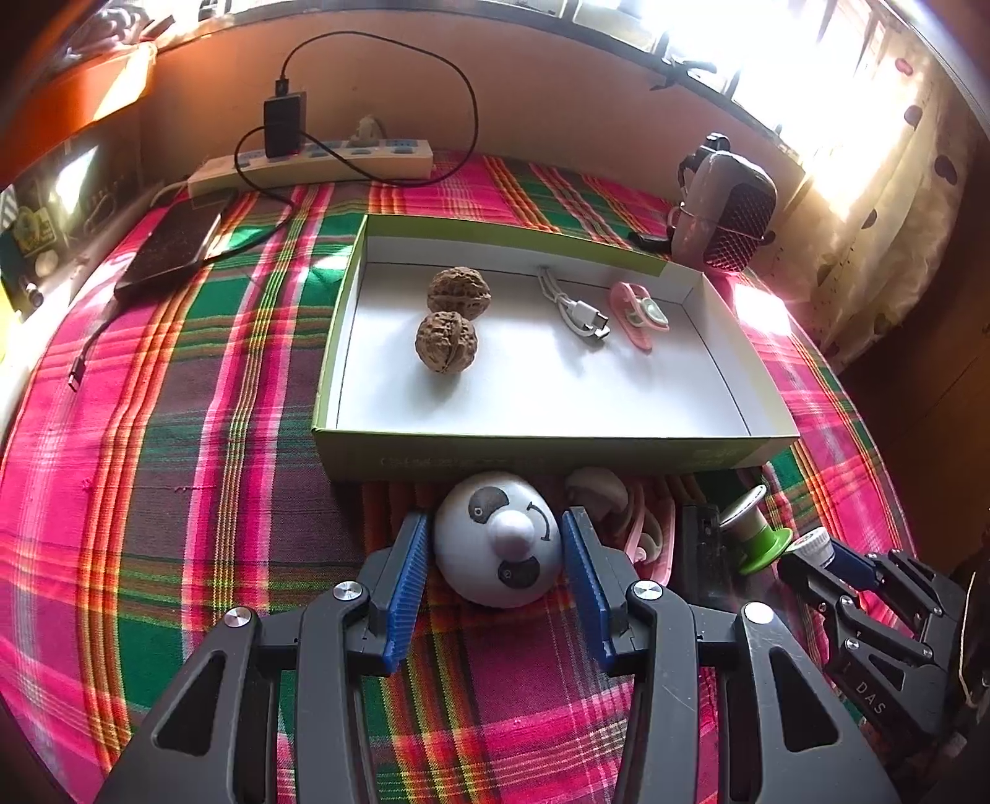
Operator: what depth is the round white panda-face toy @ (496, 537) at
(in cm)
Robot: Roughly 10.6 cm.
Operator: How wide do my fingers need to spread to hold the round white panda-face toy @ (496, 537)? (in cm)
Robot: Roughly 4.0 cm.
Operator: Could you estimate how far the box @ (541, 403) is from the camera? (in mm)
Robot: 180 mm or so.
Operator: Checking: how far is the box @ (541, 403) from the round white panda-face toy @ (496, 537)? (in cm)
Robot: Approximately 8.7 cm.
